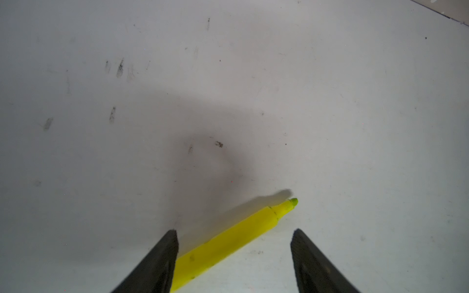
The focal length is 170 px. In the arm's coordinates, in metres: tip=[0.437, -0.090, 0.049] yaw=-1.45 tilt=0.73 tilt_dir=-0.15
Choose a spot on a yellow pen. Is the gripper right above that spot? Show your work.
Yellow pen: at (228, 241)
Going straight down, the gripper lands at: (221, 224)
Offset right in the picture ≈ 0.004 m
Offset up in the picture ≈ -0.009 m
Picture right, in the arm's axes = (cos(yaw), sin(yaw)) = (cos(-1.45), sin(-1.45)) = (0.121, -0.993)
Picture up, in the arm's axes = (-sin(yaw), cos(yaw)) = (0.993, 0.121)
Move = offset right · picture right + offset up · picture up = 0.004 · (0.121, -0.993) + (-0.009) · (0.993, 0.121) = (-0.008, -0.005) m
New position = tip + move = (0.437, -0.090) + (-0.008, -0.005) = (0.429, -0.095) m
Length of the move = √((-0.008)² + (-0.005)²) = 0.009 m
Lined up (within 0.02 m)? 0.009 < 0.02, so yes
